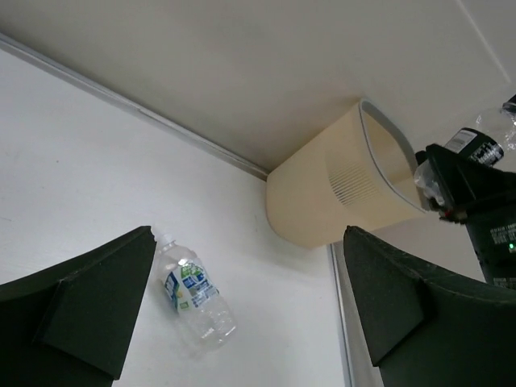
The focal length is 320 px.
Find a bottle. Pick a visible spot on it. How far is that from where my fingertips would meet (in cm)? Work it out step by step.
Where the fingertips would meet: pixel (247, 232), depth ≈ 14.9 cm
Bottle: pixel (203, 310), depth ≈ 48.3 cm
Forward = object depth − fingertip depth = 48.3 − 14.9 = 33.4 cm
Right of the fingertips ≈ -8.1 cm
Down from the fingertips ≈ 15.6 cm
Total distance = √(forward² + right² + down²) = √(33.4² + (-8.1)² + 15.6²) = 37.7 cm
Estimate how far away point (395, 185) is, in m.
0.773
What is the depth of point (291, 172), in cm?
74.0
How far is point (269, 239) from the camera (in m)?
0.740
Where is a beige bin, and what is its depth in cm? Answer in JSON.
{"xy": [350, 176], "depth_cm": 60.4}
